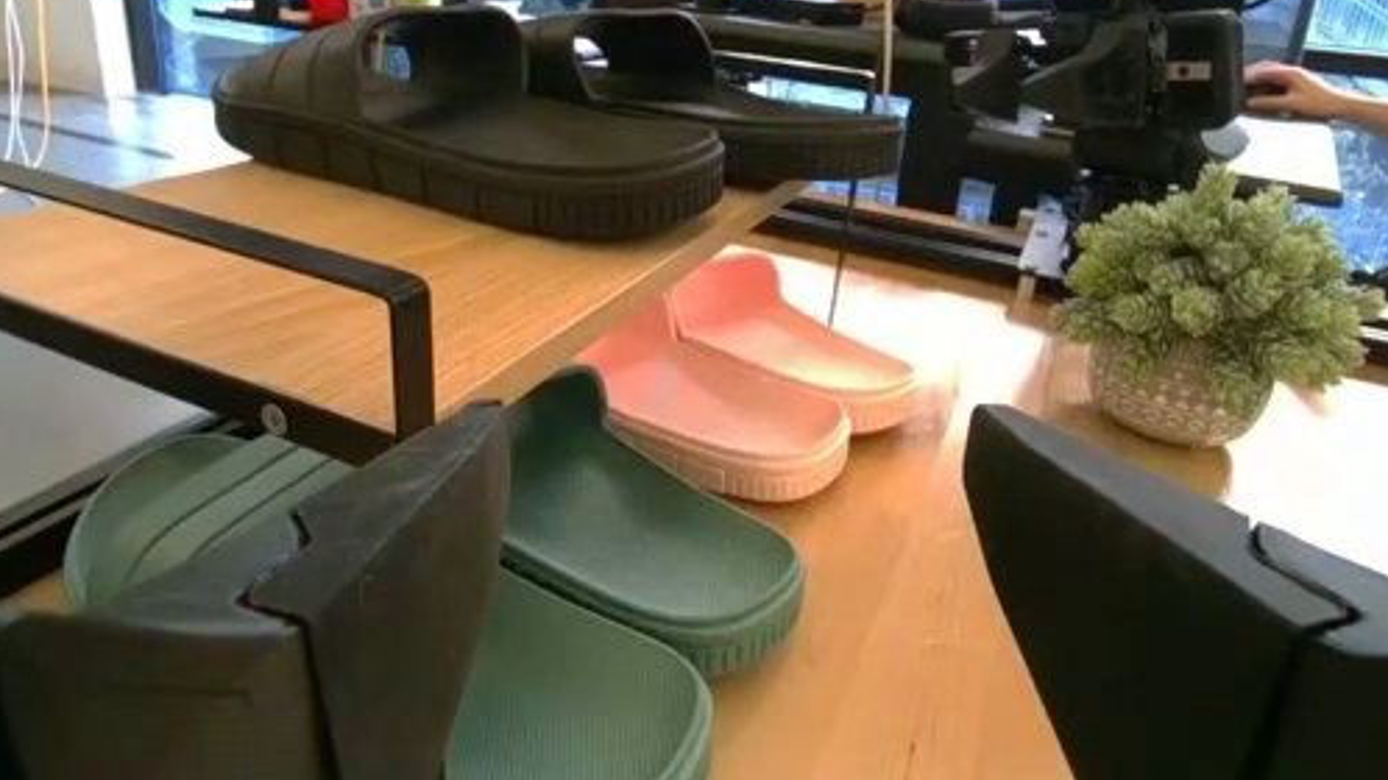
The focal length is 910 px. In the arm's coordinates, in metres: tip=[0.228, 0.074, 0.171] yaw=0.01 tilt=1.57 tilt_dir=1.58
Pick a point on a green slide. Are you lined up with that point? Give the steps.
Green slide: pixel (628, 541)
Spot straight below the gripper: below the picture
Error right in the picture ≈ -0.010 m
Error up in the picture ≈ 0.206 m
Picture right, in the arm's axes = (cos(yaw), sin(yaw)) = (cos(0.01), sin(0.01)) = (1.000, 0.010)
Picture up, in the arm's axes = (-sin(yaw), cos(yaw)) = (-0.010, 1.000)
Move = error right * picture right + error up * picture up = -0.010 * (1.000, 0.010) + 0.206 * (-0.010, 1.000) = (-0.012, 0.206) m
Target = tip + move = (0.228, 0.074) + (-0.012, 0.206) = (0.216, 0.280) m
Distance to move = sqrt((-0.012)^2 + 0.206^2) = 0.206 m
Lined up (within 0.02 m)? 0.206 >= 0.02, so no
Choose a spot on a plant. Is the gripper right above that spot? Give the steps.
Plant: pixel (1202, 268)
Spot straight below the gripper: below the picture
Error right in the picture ≈ 0.265 m
Error up in the picture ≈ 0.328 m
Picture right, in the arm's axes = (cos(yaw), sin(yaw)) = (cos(0.01), sin(0.01)) = (1.000, 0.010)
Picture up, in the arm's axes = (-sin(yaw), cos(yaw)) = (-0.010, 1.000)
Move = error right * picture right + error up * picture up = 0.265 * (1.000, 0.010) + 0.328 * (-0.010, 1.000) = (0.262, 0.331) m
Target = tip + move = (0.228, 0.074) + (0.262, 0.331) = (0.490, 0.405) m
Distance to move = sqrt(0.262^2 + 0.331^2) = 0.422 m
Lined up (within 0.02 m)? 0.422 >= 0.02, so no
